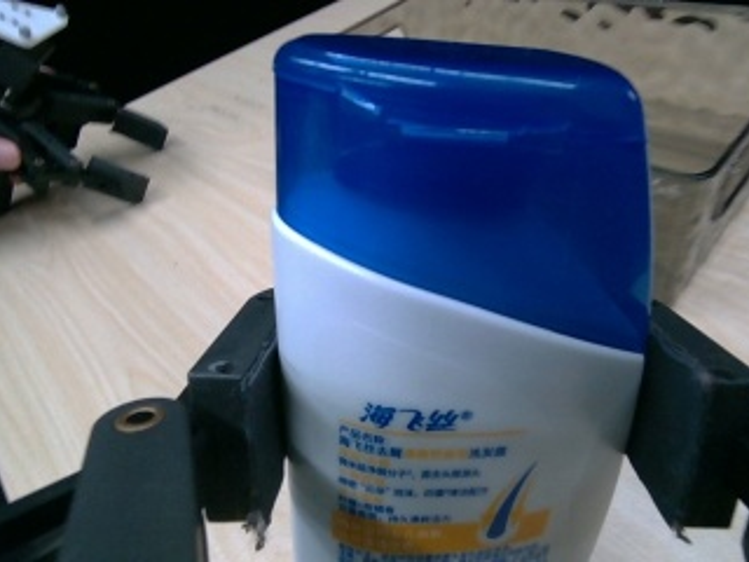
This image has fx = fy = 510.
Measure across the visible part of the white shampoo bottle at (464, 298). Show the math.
True size ≈ 5.4 cm
Edges: (275, 298), (649, 298)
Apparent size = 649 − 275 = 374 px
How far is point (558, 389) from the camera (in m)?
0.069
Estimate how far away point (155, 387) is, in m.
0.258
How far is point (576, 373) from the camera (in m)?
0.070
